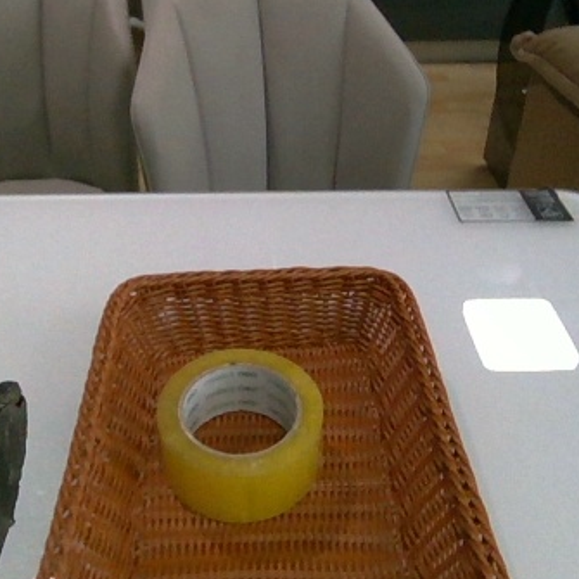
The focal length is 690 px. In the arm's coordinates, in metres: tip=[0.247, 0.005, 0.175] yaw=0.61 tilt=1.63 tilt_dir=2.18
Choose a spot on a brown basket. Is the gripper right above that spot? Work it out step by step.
Brown basket: at (410, 521)
Going straight down, the gripper lands: below the picture
Offset right in the picture: about 0.082 m
Offset up in the picture: about 0.232 m
Picture right, in the arm's axes = (cos(yaw), sin(yaw)) = (cos(0.61), sin(0.61)) = (0.820, 0.573)
Picture up, in the arm's axes = (-sin(yaw), cos(yaw)) = (-0.573, 0.820)
Move = offset right * picture right + offset up * picture up = 0.082 * (0.820, 0.573) + 0.232 * (-0.573, 0.820) = (-0.066, 0.237) m
New position = tip + move = (0.247, 0.005) + (-0.066, 0.237) = (0.181, 0.242) m
Distance to move = sqrt((-0.066)^2 + 0.237^2) = 0.246 m
Lined up (within 0.02 m)? 0.246 >= 0.02, so no
